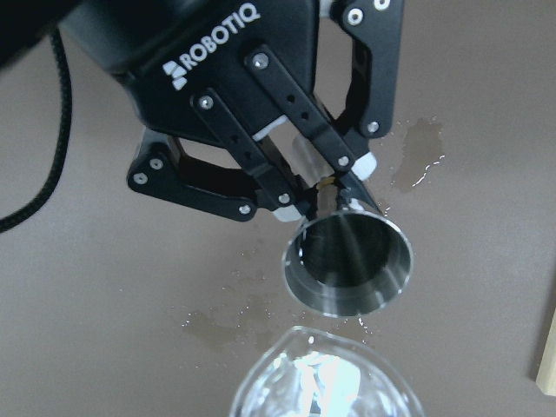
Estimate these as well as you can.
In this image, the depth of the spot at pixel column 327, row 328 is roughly 37.6 centimetres.
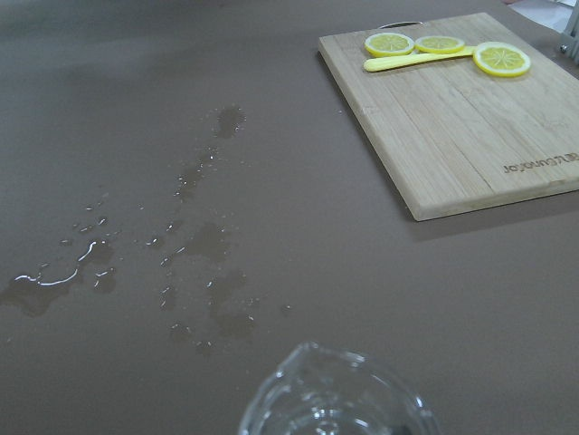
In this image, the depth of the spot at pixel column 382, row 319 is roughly 28.2 centimetres.
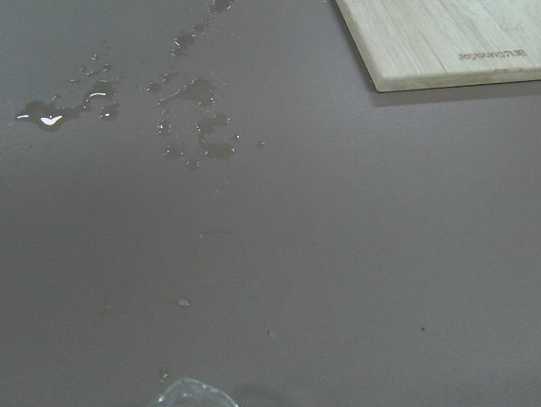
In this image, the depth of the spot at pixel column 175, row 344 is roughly 26.4 centimetres.
